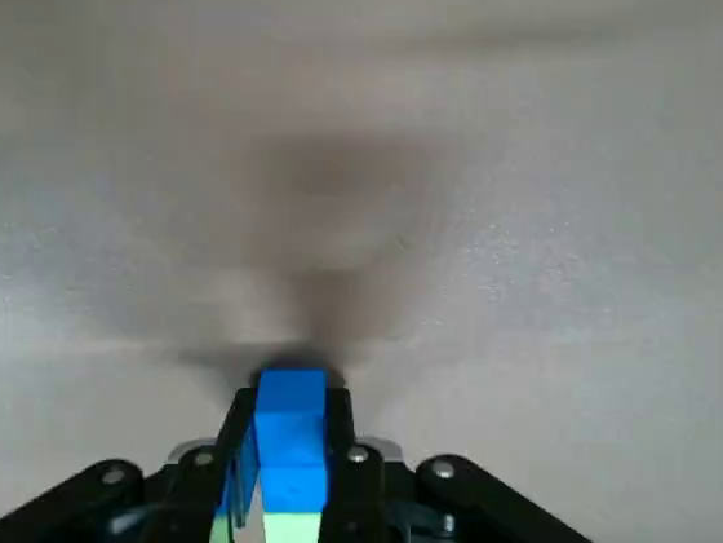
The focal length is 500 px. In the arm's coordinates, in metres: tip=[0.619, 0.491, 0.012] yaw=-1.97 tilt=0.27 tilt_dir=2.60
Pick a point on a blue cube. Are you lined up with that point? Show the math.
Blue cube: at (292, 422)
Going straight down, the gripper lands at: (297, 410)
Error right in the image ~ 0.002 m
Error up in the image ~ 0.014 m (as if seen from straight overhead; perspective puts the point's pixel below the landing spot)
Image right, in the arm's axes = (cos(yaw), sin(yaw)) = (cos(-1.97), sin(-1.97)) = (-0.389, -0.921)
Image up, in the arm's axes = (-sin(yaw), cos(yaw)) = (0.921, -0.389)
Move = error right * image right + error up * image up = 0.002 * (-0.389, -0.921) + 0.014 * (0.921, -0.389) = (0.012, -0.007) m
Target = tip + move = (0.619, 0.491) + (0.012, -0.007) = (0.631, 0.484) m
Length of the move = sqrt(0.012**2 + (-0.007)**2) = 0.014 m
Lined up (within 0.02 m)? 0.014 < 0.02, so yes
